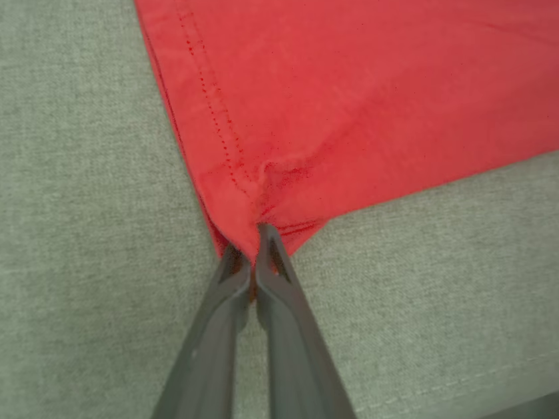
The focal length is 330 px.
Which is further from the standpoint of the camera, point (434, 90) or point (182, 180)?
point (434, 90)

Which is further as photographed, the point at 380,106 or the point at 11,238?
the point at 380,106

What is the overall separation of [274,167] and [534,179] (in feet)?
0.336

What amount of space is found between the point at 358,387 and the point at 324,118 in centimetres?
8.8

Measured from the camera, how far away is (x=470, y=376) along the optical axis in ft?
0.375

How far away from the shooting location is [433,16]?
0.133 meters

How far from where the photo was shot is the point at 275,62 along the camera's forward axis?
0.115 meters

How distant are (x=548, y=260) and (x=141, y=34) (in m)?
0.170

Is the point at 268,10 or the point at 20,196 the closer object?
the point at 20,196

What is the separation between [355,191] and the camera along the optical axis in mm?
111

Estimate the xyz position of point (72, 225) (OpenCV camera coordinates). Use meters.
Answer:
(-0.061, 0.005, 0.089)

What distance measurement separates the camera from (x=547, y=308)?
125mm

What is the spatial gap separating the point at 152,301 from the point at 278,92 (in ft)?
0.262

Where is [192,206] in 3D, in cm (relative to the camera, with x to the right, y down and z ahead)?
(-2.7, -0.1, 9.8)

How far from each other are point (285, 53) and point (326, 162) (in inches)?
1.72

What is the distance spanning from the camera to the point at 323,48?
0.120 m

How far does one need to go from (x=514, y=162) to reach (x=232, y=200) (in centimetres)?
10.9

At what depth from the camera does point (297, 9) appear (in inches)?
4.75

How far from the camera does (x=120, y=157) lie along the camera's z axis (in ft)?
0.312

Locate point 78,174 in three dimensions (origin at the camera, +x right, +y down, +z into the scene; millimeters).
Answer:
(-61, -10, 91)

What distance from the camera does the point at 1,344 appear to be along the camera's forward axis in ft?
0.264
